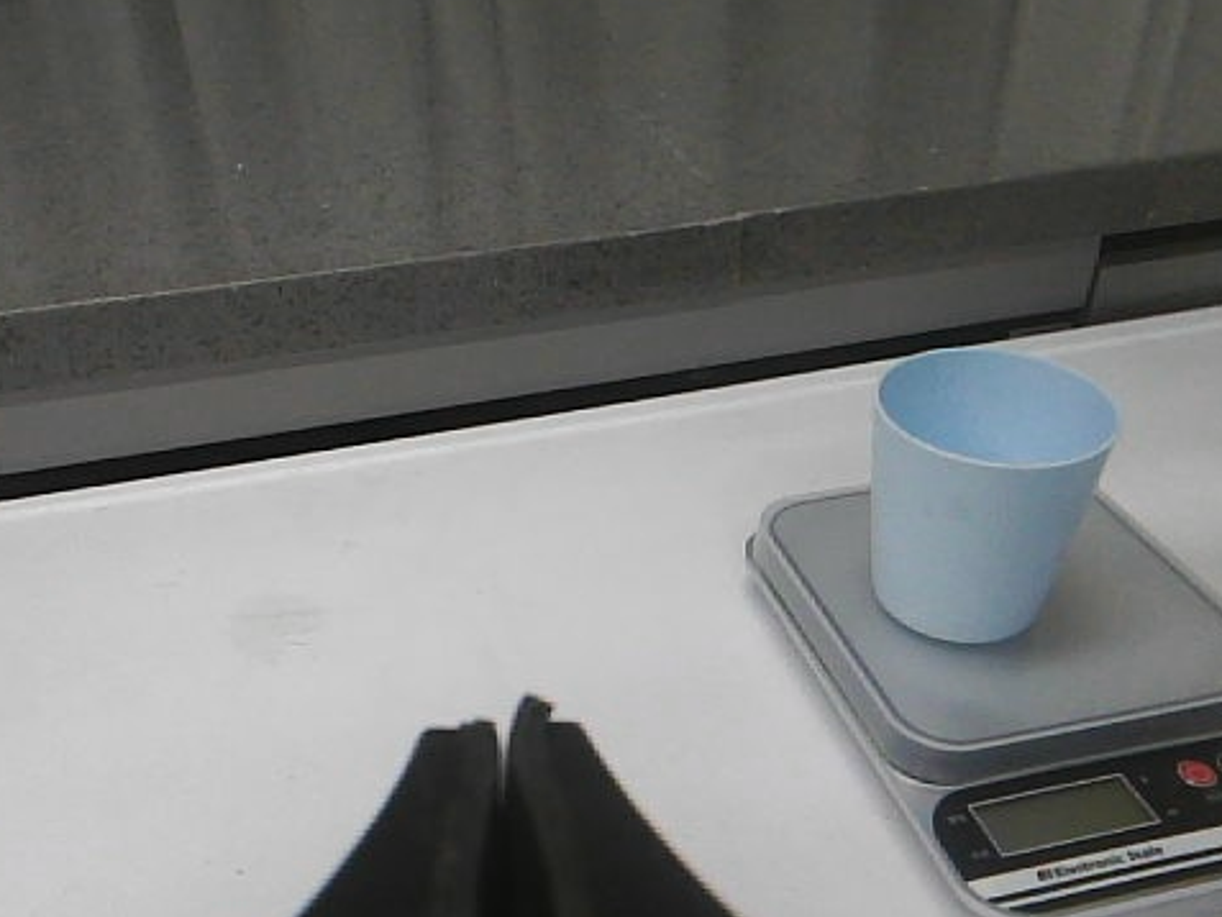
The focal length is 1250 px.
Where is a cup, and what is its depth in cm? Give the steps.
Location: (990, 439)
Edges: (988, 640), (998, 351)
Size in the image = sqrt((998 - 988)^2 + (640 - 351)^2) = 289 px
Physical size: about 10.1 cm
Distance from the camera = focal length * physical size / size in the image = 1250 * 10.1 / 289 = 43.7 cm
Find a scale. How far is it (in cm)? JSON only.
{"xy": [1102, 764], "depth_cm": 41.7}
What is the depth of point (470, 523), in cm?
57.8
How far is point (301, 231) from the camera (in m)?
0.62
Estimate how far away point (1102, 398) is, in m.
0.41
